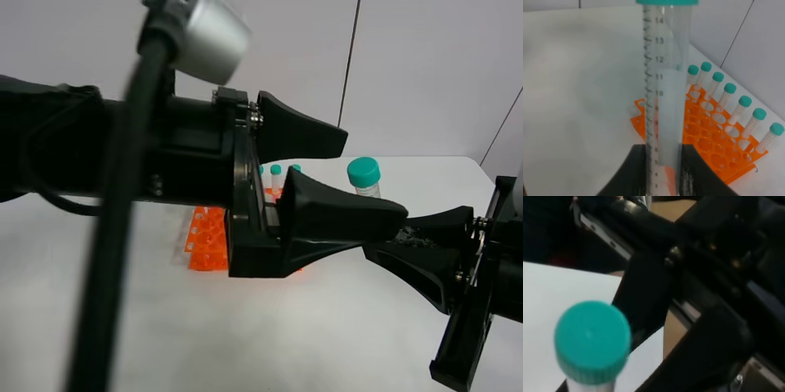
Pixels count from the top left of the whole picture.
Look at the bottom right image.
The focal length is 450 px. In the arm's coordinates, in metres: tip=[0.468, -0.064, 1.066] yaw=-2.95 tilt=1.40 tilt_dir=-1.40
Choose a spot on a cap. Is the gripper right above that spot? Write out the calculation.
Cap: at (591, 342)
Spot straight below the gripper: (628, 341)
Gap right in the picture ≈ -0.010 m
Gap up in the picture ≈ -0.001 m
Picture right, in the arm's axes = (cos(yaw), sin(yaw)) = (cos(-2.95), sin(-2.95)) = (-0.982, -0.190)
Picture up, in the arm's axes = (-sin(yaw), cos(yaw)) = (0.190, -0.982)
Move = gap right × picture right + gap up × picture up = -0.010 × (-0.982, -0.190) + (-0.001) × (0.190, -0.982) = (0.010, 0.003) m
New position = tip + move = (0.468, -0.064) + (0.010, 0.003) = (0.478, -0.061) m
Distance to move = √(0.010² + 0.003²) = 0.010 m
Lined up (within 0.02 m)? 0.010 < 0.02, so yes
